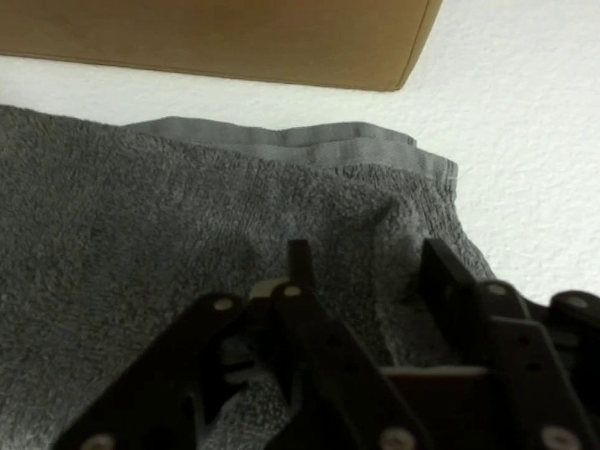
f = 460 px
> farther from camera: the point at 551,240 than the point at 459,30? Answer yes or no.
no
> what's the real distance the point at 551,240 to the point at 430,100
Answer in inches. Roughly is fine.
6 in
> Find the real distance, not the image one, between the point at 459,30 and the point at 558,146. Answer in inches. Roughly is fine.
6 in
> Tell me if the point at 506,355 is farther away than the point at 430,100. Answer yes or no.
no
> How far away from the viewer does the point at 558,146 sit in inches? Roughly is fine.
14 in
> What depth does the camera see the point at 339,91 at in inches? Roughly is fine.
15 in
> Report the point-to-point distance between the point at 506,355 and the point at 339,91. Answer in inches. Roughly is fine.
12 in
> the point at 542,122 further than 10 in from cam
Answer yes or no.
yes
